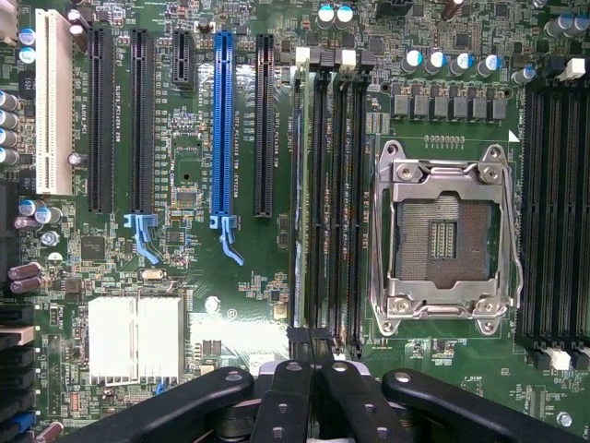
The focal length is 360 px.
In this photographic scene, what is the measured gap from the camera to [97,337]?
177mm

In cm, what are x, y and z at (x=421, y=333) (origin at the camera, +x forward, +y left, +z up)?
(19.5, -6.9, -5.8)

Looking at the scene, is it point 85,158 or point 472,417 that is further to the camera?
point 85,158

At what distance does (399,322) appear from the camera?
0.193m

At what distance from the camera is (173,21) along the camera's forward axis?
184mm

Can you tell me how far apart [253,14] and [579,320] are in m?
0.239

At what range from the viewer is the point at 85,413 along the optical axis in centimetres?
18.9

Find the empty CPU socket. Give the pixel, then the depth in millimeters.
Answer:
(447, 240), 192 millimeters

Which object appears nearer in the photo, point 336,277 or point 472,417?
point 472,417

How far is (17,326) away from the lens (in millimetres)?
183

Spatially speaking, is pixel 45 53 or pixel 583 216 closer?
pixel 45 53

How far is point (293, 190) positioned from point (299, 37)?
0.079m

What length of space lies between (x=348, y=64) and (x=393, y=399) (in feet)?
0.466

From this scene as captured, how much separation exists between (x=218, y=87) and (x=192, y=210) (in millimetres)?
63

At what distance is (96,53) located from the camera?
0.573 ft

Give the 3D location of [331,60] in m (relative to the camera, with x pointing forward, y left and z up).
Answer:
(0.169, -0.017, 0.077)

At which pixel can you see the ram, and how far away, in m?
(298, 185), 0.188 m

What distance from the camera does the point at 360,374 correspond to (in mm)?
104

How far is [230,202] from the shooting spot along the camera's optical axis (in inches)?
7.24
